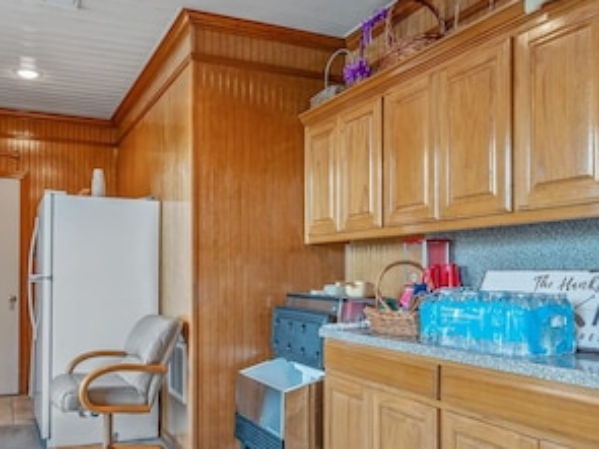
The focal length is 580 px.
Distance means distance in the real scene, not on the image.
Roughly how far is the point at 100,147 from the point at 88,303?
2.52 meters

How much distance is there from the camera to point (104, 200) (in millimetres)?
3980

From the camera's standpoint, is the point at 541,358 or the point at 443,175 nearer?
the point at 541,358

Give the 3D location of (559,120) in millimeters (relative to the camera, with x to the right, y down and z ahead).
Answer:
(879, -344, 2165)

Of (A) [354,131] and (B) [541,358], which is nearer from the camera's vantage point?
(B) [541,358]

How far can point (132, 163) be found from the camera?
5284mm

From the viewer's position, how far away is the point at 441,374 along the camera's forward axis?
6.93 feet

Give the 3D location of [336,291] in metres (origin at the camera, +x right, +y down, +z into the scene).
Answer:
(0.20, 0.41, 3.50)

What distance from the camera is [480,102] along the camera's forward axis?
248 centimetres

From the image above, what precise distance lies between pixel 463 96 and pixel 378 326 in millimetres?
1025

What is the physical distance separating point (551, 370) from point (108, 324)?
10.1 feet

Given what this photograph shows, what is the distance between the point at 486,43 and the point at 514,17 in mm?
157

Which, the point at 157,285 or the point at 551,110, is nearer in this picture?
the point at 551,110

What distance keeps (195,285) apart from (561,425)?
233 centimetres

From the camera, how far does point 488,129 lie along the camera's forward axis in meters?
2.44

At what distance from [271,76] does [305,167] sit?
0.68 metres

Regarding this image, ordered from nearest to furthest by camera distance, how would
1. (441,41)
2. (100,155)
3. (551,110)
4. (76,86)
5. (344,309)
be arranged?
(551,110) → (441,41) → (344,309) → (76,86) → (100,155)

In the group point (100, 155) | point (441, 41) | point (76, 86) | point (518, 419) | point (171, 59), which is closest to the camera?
point (518, 419)

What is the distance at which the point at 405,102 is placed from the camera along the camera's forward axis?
2886 mm

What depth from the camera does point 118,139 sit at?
5938 mm

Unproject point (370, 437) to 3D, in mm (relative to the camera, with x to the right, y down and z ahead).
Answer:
(293, 914, 2455)

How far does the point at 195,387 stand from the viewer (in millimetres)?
3472

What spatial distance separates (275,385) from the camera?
3.03 metres
